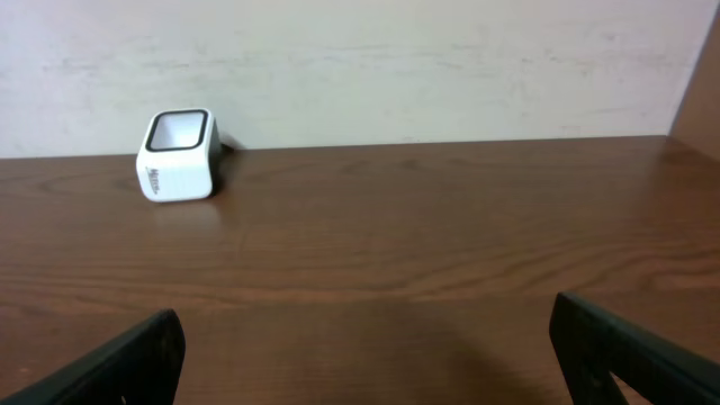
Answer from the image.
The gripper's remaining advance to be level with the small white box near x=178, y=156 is 35.7 cm.
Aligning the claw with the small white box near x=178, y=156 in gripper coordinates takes 22.2 cm left and 6.6 cm down.
